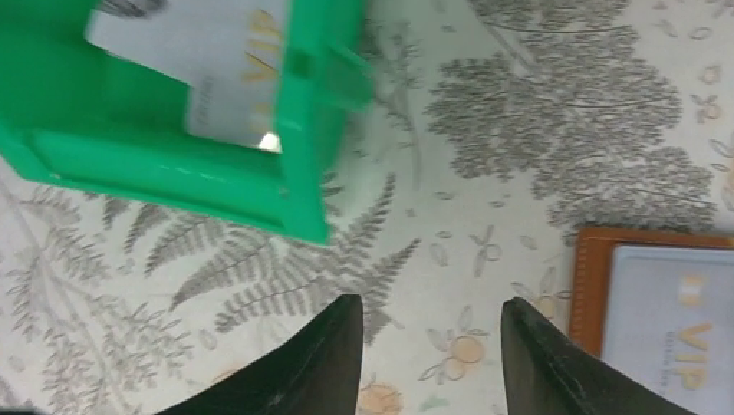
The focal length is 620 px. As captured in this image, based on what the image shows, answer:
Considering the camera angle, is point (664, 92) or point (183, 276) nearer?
point (664, 92)

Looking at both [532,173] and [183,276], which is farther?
[183,276]

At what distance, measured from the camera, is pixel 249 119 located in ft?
0.77

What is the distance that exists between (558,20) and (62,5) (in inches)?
6.91

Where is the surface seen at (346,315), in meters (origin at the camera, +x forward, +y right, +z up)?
(0.129, -0.004, -0.022)

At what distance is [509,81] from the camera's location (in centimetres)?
23.8

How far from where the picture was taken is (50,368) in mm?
284

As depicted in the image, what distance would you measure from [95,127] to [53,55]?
2.6cm

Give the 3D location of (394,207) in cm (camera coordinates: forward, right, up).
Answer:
(25.0, 1.1, 0.0)

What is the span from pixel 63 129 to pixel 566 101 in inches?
7.02

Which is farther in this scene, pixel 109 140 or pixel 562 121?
pixel 562 121

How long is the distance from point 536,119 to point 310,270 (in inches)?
4.29

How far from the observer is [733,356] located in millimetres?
219

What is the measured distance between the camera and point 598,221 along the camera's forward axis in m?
0.24

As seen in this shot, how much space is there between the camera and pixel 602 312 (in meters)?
0.23

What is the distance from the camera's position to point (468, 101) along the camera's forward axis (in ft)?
0.79

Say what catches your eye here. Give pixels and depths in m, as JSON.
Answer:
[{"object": "holder", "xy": [586, 315], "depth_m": 0.228}]

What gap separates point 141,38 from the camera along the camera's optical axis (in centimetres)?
23.0
